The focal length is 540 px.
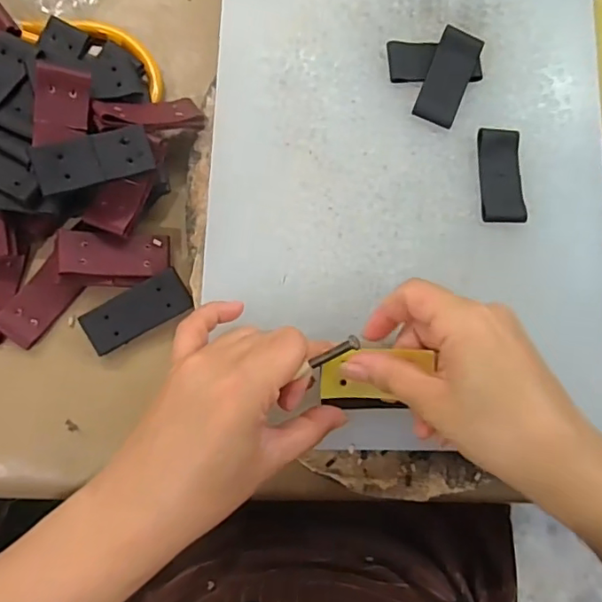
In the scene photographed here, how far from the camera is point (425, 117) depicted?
33.1 cm

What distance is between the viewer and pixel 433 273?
321 mm

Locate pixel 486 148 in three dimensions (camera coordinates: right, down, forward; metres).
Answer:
(0.117, -0.096, 0.329)

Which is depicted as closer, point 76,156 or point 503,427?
point 503,427

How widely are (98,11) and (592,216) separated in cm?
34.9

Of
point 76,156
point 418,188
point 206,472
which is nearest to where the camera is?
point 206,472

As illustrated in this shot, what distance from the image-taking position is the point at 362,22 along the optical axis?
1.111 ft

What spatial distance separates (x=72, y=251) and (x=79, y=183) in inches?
1.59

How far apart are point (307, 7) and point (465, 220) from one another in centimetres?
16.8

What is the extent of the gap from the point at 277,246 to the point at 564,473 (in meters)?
0.19

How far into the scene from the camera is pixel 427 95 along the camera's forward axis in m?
0.33

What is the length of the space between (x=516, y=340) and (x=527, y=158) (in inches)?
5.77

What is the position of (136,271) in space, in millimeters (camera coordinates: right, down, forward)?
(-99, -18, 327)

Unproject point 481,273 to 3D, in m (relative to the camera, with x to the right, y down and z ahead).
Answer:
(0.111, -0.017, 0.321)

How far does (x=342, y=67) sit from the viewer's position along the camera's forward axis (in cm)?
33.4

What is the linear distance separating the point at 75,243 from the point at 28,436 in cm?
11.6

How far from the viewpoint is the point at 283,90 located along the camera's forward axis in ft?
1.08

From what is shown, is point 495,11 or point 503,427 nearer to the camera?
point 503,427

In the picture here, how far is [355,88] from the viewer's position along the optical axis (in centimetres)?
33.3

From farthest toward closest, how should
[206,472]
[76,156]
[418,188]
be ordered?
[418,188] → [76,156] → [206,472]

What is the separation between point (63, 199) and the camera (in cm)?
31.6

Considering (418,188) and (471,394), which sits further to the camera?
(418,188)

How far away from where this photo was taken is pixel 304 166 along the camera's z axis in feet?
1.06
